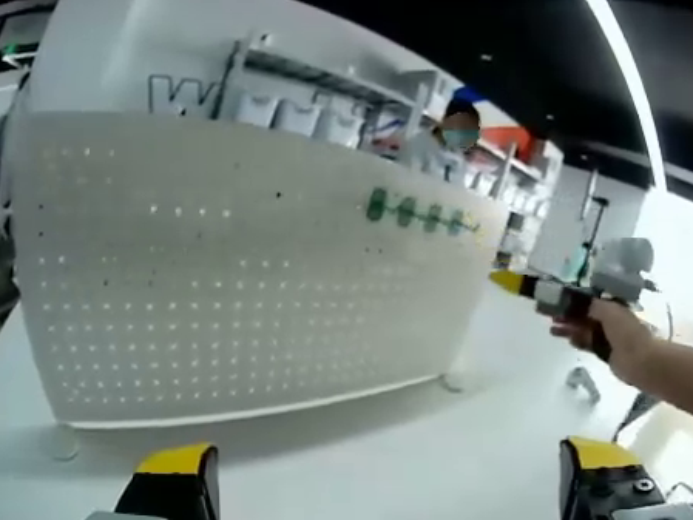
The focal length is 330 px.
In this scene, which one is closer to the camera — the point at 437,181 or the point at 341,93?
the point at 437,181

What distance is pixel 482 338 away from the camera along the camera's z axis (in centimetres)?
86.5

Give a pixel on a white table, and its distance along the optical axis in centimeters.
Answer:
[349, 519], 28.5 centimeters

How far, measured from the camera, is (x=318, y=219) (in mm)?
374

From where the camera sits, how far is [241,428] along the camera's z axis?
392mm

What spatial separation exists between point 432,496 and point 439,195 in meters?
0.416

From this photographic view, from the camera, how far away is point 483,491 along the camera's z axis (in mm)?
343

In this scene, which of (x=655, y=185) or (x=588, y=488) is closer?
(x=588, y=488)

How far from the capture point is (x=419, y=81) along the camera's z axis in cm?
270.6

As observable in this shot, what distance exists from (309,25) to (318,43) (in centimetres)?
20.8

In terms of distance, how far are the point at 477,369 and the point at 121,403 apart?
2.326 feet

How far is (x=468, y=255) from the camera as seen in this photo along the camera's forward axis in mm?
534

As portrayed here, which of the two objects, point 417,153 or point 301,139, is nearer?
point 301,139

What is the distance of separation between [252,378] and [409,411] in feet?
0.900

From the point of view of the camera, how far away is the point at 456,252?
0.513 m

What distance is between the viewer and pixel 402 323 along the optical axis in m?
0.509

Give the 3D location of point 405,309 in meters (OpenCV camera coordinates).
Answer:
(0.091, 0.077, 0.502)

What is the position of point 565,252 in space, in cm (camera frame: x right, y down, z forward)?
(336.1, -19.8, 426.7)
